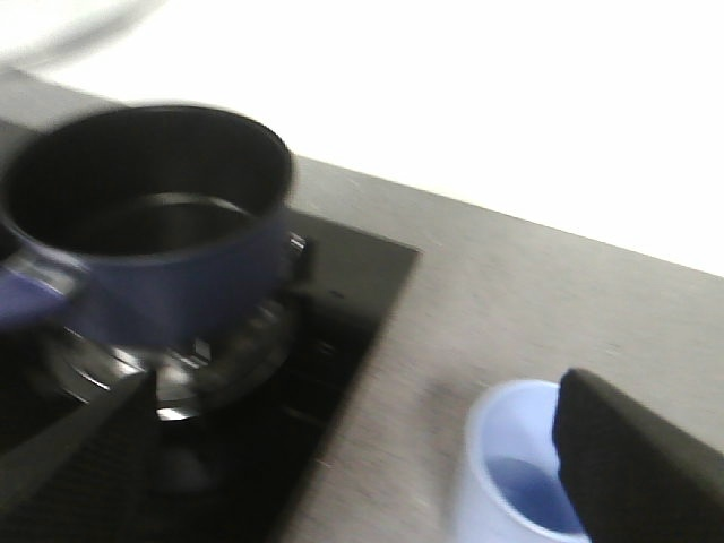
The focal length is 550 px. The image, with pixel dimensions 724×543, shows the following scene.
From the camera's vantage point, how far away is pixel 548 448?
308mm

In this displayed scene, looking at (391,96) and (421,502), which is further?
(391,96)

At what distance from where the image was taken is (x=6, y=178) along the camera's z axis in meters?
0.31

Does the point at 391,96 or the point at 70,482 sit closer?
the point at 70,482

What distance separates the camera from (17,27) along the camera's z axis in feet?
2.03

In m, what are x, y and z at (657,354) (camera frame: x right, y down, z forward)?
(0.239, 0.078, 0.459)

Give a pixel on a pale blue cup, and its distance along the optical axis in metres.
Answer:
[515, 476], 0.324 metres

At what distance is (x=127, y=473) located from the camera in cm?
10.0

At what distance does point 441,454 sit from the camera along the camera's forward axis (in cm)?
37.5

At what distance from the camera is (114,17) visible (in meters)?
0.57

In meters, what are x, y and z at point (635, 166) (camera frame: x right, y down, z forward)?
(0.250, -0.086, 0.519)

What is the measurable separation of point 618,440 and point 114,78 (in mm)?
659

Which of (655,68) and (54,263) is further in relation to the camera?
(655,68)

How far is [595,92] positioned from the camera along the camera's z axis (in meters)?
0.48

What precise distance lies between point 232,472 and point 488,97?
0.38 meters

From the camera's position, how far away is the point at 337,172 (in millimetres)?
604

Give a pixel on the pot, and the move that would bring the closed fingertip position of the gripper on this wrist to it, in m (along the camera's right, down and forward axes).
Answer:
(148, 226), offset (-0.158, -0.055, 0.284)

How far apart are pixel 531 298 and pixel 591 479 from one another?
1.317 ft

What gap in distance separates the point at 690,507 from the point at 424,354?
0.36m
